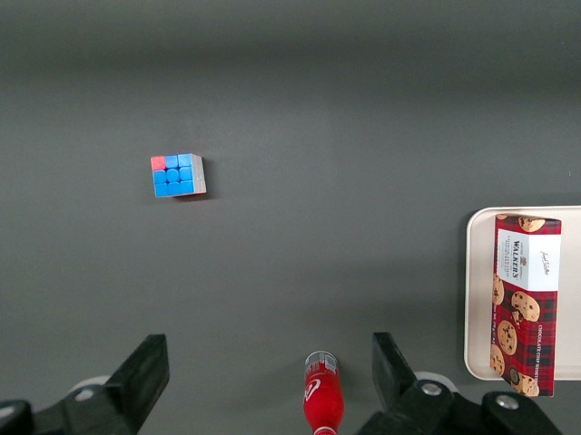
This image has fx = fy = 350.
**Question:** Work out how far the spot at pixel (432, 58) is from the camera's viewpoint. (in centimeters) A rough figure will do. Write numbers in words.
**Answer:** Fifty-one centimetres

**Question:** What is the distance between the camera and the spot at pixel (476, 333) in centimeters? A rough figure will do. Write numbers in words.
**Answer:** Fifty-four centimetres

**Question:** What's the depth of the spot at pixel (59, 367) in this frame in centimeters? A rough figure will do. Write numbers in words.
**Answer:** Fifty-seven centimetres

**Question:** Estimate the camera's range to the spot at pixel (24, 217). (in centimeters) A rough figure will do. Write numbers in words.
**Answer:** Fifty-five centimetres

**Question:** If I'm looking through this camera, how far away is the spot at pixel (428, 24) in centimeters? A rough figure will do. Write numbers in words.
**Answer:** Fifty-one centimetres

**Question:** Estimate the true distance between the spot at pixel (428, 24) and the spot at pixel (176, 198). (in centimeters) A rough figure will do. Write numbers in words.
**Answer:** Forty-five centimetres

